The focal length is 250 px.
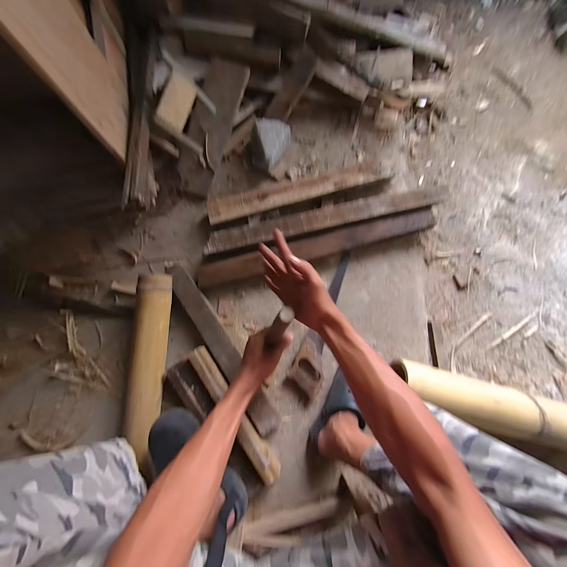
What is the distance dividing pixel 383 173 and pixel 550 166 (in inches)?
24.83

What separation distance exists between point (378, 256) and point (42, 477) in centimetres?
82.8

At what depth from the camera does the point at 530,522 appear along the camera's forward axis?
25.7 cm

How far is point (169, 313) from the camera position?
0.683 m

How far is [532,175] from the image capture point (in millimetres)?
870

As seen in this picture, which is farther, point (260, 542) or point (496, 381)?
point (496, 381)

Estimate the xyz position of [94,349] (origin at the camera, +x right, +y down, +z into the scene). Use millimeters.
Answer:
(-516, 181, 694)

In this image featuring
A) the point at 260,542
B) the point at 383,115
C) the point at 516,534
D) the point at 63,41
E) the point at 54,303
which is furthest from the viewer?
the point at 383,115

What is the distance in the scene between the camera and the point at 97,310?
0.715m

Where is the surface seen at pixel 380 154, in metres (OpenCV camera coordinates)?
(0.317, -0.419, 0.826)

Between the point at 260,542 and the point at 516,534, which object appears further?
the point at 260,542

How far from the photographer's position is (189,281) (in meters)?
0.693

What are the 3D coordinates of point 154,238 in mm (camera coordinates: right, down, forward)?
(-389, -134, 765)

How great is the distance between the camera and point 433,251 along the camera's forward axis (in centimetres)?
80.1

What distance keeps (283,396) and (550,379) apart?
2.611 feet

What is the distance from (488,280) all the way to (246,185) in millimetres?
822

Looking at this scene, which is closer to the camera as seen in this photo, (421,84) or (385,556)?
(385,556)

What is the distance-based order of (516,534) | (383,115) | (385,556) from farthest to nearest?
(383,115)
(385,556)
(516,534)

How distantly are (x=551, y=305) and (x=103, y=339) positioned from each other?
134.5cm

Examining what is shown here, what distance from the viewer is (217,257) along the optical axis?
714mm

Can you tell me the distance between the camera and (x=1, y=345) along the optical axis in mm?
678

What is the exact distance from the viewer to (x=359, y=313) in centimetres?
73.6

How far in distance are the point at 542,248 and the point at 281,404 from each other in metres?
0.979
